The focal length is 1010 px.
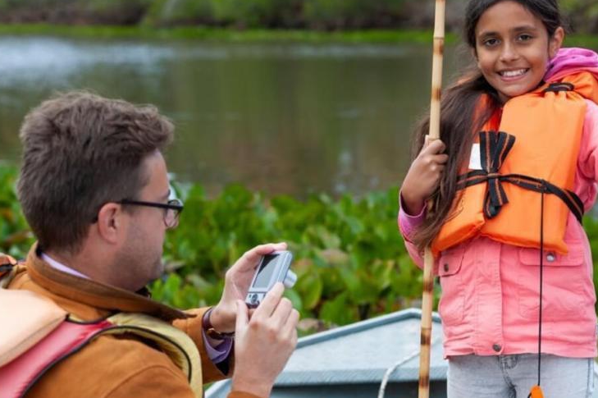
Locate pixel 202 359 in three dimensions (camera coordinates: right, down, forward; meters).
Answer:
(-0.22, 0.37, 2.34)

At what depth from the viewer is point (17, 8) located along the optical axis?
180ft

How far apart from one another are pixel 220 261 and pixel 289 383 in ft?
7.65

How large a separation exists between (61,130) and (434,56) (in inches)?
38.5

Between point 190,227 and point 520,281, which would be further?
point 190,227

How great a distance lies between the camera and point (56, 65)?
28.3 m

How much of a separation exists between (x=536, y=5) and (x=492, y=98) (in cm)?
26

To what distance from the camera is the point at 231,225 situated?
265 inches

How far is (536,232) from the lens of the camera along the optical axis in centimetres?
232

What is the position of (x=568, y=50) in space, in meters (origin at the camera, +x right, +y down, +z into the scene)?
(0.67, -0.37, 2.52)

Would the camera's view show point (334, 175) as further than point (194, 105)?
No

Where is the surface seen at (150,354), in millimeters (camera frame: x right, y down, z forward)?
(-265, 276, 1807)

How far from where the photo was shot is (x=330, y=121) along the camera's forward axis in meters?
17.8

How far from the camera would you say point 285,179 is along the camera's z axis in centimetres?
1288

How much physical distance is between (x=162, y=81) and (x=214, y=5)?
78.9 feet

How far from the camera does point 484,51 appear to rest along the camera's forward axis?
2.48 metres

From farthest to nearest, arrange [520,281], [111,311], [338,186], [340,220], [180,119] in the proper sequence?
[180,119] > [338,186] > [340,220] > [520,281] > [111,311]

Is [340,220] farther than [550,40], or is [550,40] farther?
[340,220]

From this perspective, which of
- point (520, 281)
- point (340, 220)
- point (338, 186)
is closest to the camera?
point (520, 281)

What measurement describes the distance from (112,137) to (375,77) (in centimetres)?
2329

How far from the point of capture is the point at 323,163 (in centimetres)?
1387

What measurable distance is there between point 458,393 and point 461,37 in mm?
896

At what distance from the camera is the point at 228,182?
12446 mm
